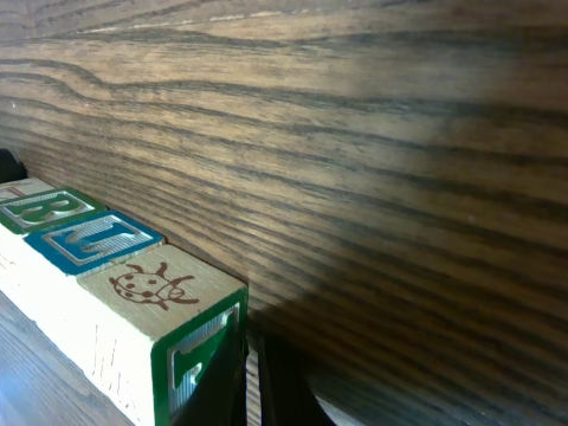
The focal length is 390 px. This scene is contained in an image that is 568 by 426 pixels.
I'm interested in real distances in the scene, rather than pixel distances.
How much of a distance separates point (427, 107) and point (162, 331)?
0.064m

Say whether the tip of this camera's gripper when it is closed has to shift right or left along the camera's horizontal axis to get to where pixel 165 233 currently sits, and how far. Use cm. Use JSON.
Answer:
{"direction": "left", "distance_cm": 3.0}

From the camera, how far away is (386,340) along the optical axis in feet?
0.252

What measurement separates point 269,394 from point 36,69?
138 millimetres

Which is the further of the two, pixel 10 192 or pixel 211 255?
pixel 10 192

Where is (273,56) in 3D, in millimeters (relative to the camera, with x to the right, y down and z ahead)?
(-2, -31, 75)

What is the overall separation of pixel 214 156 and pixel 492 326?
0.066 m

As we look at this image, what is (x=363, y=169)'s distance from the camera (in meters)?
0.071

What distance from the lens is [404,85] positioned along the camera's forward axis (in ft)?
0.206

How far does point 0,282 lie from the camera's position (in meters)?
0.122

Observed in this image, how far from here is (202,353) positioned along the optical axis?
0.086m

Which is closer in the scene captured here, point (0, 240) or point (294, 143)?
point (294, 143)

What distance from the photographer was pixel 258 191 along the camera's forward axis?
87mm

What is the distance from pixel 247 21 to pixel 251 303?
65mm

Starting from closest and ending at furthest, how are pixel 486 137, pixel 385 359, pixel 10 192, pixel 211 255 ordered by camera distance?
pixel 486 137 < pixel 385 359 < pixel 211 255 < pixel 10 192

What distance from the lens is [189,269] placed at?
99 mm

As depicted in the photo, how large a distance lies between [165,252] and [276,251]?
0.116 ft

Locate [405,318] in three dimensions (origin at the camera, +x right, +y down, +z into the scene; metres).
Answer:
(0.023, 0.020, 0.073)

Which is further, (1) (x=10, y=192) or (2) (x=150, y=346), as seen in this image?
(1) (x=10, y=192)

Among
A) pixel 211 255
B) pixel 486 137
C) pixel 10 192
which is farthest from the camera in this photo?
pixel 10 192

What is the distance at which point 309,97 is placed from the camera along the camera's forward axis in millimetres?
73

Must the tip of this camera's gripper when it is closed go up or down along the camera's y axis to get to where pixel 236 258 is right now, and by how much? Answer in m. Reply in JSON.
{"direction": "up", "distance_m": 0.023}

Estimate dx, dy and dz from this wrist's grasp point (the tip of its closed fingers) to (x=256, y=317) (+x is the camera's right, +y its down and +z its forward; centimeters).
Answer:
(-0.2, -0.8, 0.3)

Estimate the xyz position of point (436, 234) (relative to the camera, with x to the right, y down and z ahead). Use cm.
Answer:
(2.5, 0.4, 6.6)

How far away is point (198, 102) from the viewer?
0.090 metres

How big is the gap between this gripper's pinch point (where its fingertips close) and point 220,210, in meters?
0.037

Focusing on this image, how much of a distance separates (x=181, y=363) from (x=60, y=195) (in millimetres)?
88
